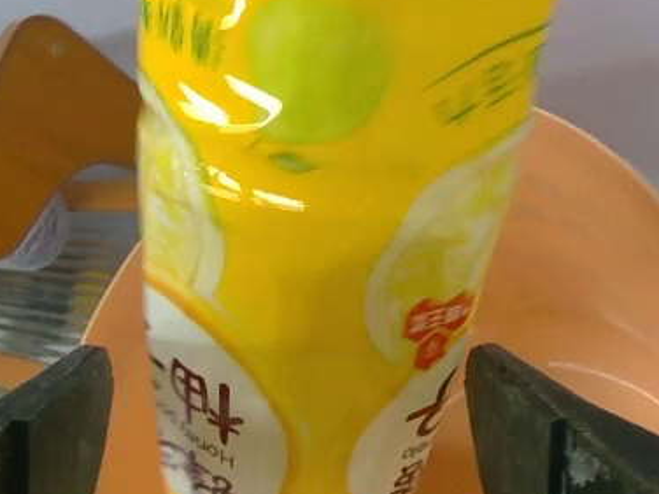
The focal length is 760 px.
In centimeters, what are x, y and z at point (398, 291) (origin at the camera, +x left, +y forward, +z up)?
(-1.1, 12.4, -0.7)

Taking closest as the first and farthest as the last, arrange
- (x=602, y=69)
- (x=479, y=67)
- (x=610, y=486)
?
(x=610, y=486) → (x=479, y=67) → (x=602, y=69)

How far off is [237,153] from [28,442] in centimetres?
5.0

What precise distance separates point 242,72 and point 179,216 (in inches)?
1.04

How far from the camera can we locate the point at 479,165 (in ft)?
0.389

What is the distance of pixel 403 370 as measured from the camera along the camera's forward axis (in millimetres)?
133

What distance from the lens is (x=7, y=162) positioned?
30.3 centimetres

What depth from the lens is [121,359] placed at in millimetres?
296

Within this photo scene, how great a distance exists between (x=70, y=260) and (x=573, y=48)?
1.088 feet

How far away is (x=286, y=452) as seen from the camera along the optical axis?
13.4cm

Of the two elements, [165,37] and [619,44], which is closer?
[165,37]

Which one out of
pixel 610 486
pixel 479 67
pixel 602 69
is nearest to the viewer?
pixel 610 486

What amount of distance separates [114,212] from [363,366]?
378 millimetres

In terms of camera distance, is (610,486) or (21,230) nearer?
(610,486)

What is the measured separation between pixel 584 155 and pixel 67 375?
16.7cm

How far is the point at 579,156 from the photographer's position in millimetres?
233

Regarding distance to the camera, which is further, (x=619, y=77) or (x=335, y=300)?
(x=619, y=77)

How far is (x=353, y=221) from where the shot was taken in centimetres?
11.6

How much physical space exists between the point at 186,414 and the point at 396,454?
4.1 cm

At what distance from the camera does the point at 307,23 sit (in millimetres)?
102

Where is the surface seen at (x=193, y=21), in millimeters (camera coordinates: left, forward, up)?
(19, 107, 31)

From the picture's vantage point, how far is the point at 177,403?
13.7cm

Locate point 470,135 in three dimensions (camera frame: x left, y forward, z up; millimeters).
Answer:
(-21, 115, 17)
